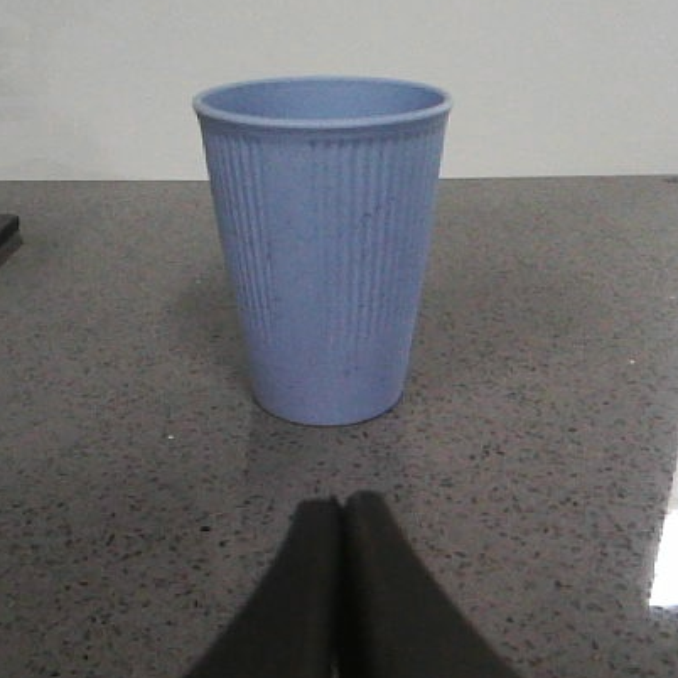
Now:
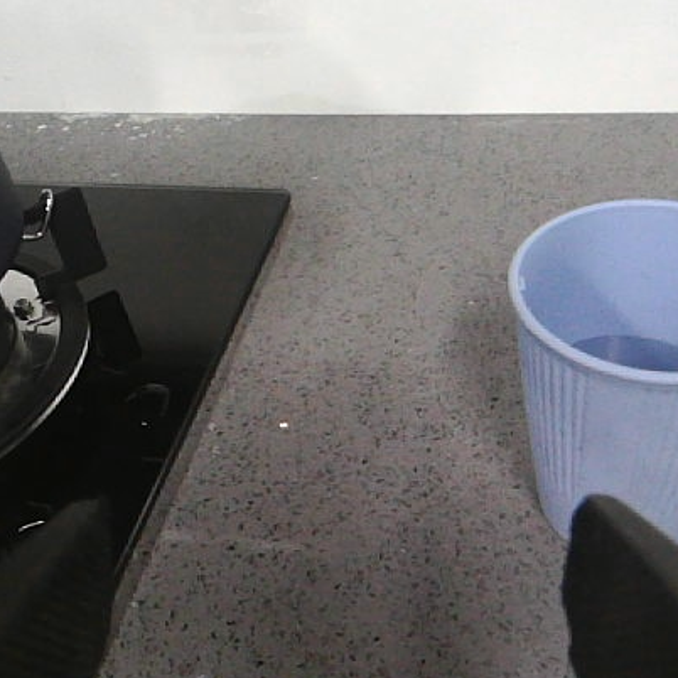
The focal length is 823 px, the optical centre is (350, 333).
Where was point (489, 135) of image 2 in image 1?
hidden
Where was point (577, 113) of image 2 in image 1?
hidden
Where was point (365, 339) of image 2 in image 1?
[84, 307]
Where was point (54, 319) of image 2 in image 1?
out of view
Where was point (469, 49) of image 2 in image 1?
hidden
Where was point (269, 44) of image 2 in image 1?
[8, 108]
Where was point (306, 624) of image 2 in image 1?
out of view
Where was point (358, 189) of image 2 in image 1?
[93, 220]
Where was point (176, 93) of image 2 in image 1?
out of view
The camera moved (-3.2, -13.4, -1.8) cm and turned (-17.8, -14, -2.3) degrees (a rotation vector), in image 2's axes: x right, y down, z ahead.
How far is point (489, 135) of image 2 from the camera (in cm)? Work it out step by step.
Match in image 1: hidden, so can't triangulate
Depth ≈ 50.0 cm
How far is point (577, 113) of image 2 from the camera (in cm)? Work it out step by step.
Match in image 1: hidden, so can't triangulate
Depth ≈ 50.7 cm
